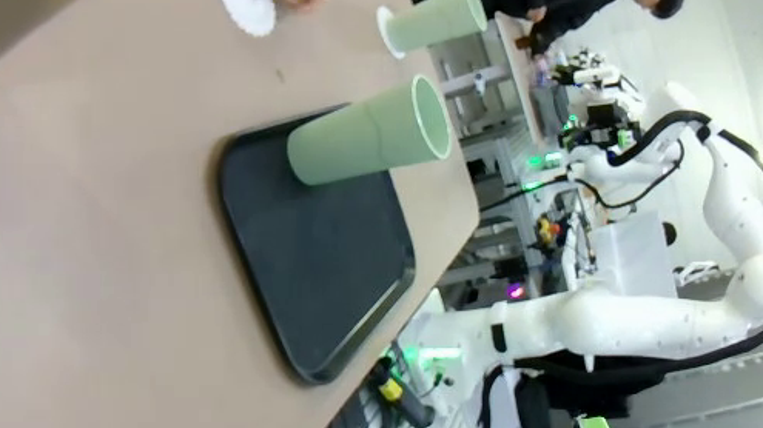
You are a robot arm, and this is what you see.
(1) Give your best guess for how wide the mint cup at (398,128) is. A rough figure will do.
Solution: The mint cup at (398,128) is roughly 7 cm across.
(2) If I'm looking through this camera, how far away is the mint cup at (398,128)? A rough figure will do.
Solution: The distance from the camera to the mint cup at (398,128) is 53 cm.
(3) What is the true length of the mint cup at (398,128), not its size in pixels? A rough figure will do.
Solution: End to end, the mint cup at (398,128) spans about 17 cm.
